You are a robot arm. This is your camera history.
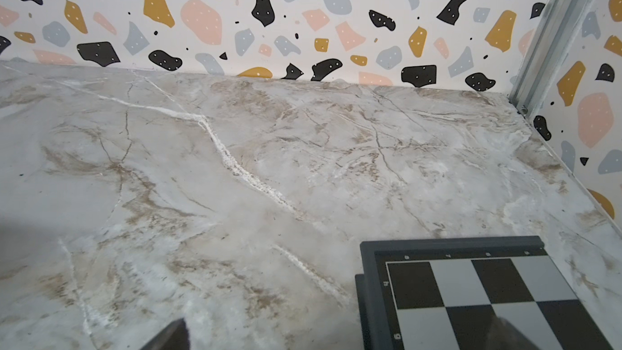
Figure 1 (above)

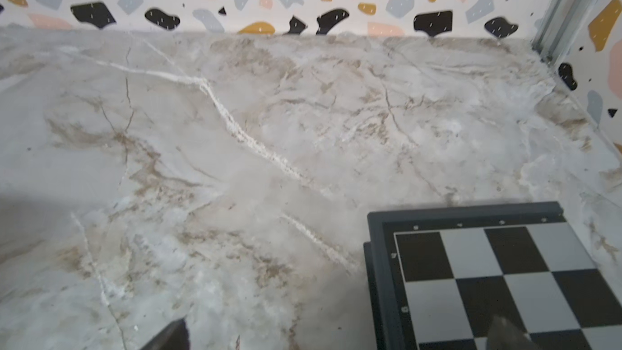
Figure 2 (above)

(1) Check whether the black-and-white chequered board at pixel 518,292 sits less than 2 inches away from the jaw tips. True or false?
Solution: False.
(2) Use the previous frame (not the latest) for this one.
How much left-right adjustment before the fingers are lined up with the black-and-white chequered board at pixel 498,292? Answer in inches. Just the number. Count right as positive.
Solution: 3.5
